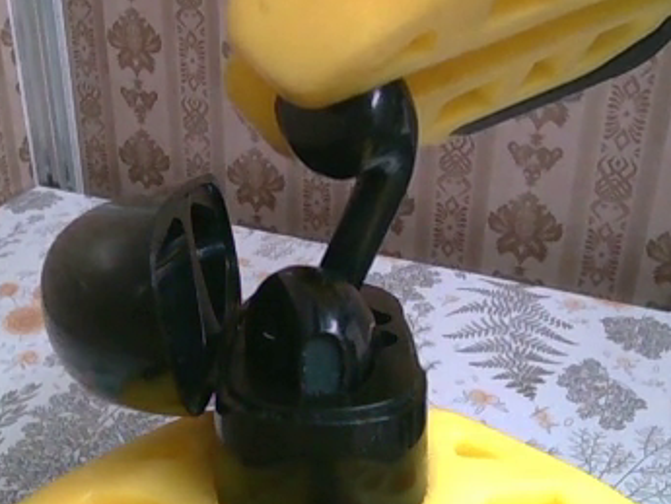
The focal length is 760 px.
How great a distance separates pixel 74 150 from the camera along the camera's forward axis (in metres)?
0.873

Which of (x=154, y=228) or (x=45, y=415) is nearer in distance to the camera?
(x=154, y=228)

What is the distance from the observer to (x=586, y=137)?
660mm

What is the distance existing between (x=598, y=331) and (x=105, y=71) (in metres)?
0.568

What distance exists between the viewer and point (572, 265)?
72.0cm

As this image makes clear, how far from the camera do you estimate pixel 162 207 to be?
91mm

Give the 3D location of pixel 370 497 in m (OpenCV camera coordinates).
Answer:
(0.004, 0.025, 0.081)

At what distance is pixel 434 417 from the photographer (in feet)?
0.326

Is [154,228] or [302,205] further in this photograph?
[302,205]

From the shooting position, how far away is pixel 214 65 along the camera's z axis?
762mm

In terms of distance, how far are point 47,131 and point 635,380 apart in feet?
2.173

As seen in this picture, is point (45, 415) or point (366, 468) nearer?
point (366, 468)

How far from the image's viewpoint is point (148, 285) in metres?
0.085

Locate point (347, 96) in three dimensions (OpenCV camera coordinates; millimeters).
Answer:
(1, -17, 81)

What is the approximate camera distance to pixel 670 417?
527 millimetres

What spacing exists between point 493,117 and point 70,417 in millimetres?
462

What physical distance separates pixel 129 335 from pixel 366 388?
2.8 cm
